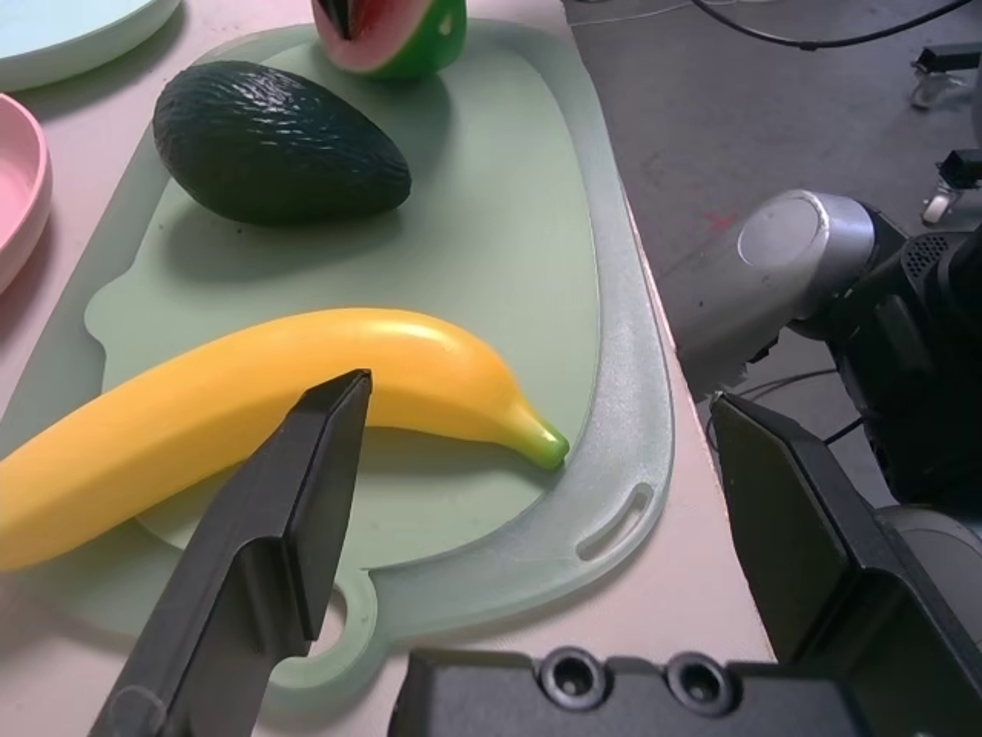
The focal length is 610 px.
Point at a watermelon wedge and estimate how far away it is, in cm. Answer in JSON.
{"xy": [390, 39], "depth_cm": 27.2}
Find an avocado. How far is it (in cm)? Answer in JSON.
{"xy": [261, 145], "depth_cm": 21.7}
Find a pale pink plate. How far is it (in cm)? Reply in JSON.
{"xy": [25, 161], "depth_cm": 26.3}
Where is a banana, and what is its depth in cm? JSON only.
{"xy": [189, 418], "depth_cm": 16.4}
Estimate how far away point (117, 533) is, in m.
0.174
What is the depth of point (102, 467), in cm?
15.6
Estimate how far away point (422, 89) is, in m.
0.307
